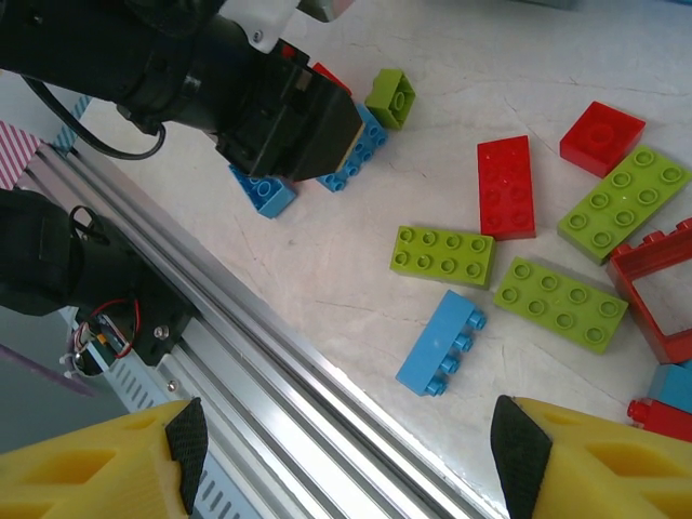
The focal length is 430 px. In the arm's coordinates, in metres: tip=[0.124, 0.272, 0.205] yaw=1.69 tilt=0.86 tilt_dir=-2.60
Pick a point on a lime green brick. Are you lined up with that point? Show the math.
Lime green brick: at (647, 178)
Where the gripper would land if it went straight down: (482, 401)
Offset right in the picture ≈ 0.104 m
Offset up in the picture ≈ 0.118 m
Picture right, in the arm's axes = (cos(yaw), sin(yaw)) = (cos(1.69), sin(1.69)) = (-0.119, 0.993)
Picture up, in the arm's axes = (-sin(yaw), cos(yaw)) = (-0.993, -0.119)
Move = offset right * picture right + offset up * picture up = 0.104 * (-0.119, 0.993) + 0.118 * (-0.993, -0.119) = (-0.130, 0.089) m
Goal = tip + move = (0.124, 0.272) + (-0.130, 0.089) = (-0.006, 0.361) m
Distance to move = sqrt((-0.130)^2 + 0.089^2) = 0.158 m
Lined up (within 0.02 m)? 0.158 >= 0.02, so no
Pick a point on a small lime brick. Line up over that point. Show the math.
Small lime brick: at (563, 305)
Where the gripper would land if it went straight down: (482, 401)
Offset right in the picture ≈ 0.052 m
Offset up in the picture ≈ 0.051 m
Picture right, in the arm's axes = (cos(yaw), sin(yaw)) = (cos(1.69), sin(1.69)) = (-0.119, 0.993)
Picture up, in the arm's axes = (-sin(yaw), cos(yaw)) = (-0.993, -0.119)
Move = offset right * picture right + offset up * picture up = 0.052 * (-0.119, 0.993) + 0.051 * (-0.993, -0.119) = (-0.057, 0.046) m
Goal = tip + move = (0.124, 0.272) + (-0.057, 0.046) = (0.067, 0.318) m
Distance to move = sqrt((-0.057)^2 + 0.046^2) = 0.073 m
Lined up before moving (within 0.02 m)? 0.073 >= 0.02, so no
